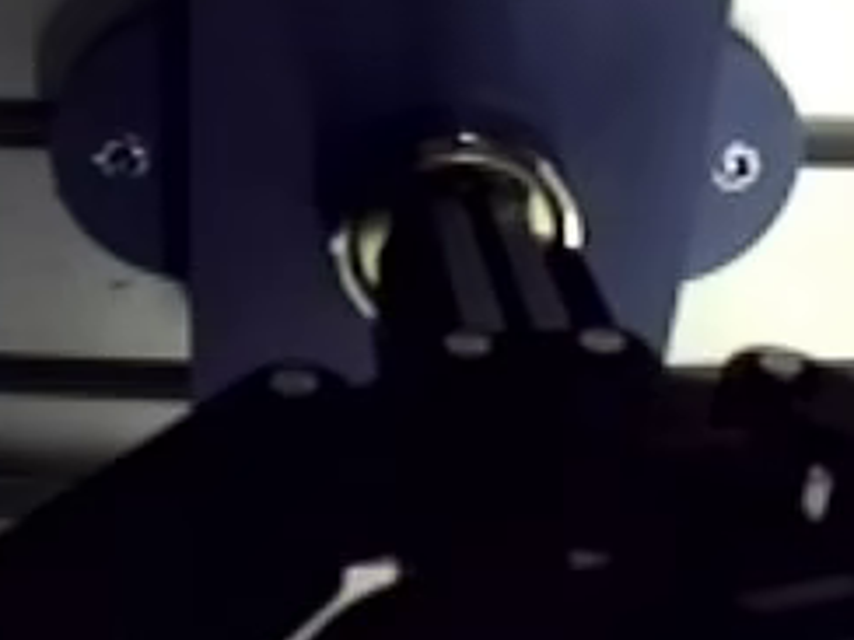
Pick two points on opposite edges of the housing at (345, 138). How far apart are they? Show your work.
Real size ≈ 11.6 cm
Edges: (54, 166), (790, 97)
Size in the image = √((790 - 54)² + (166 - 97)²) = 739 px
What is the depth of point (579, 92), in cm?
18.2
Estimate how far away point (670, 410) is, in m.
0.119
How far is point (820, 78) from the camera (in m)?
0.205
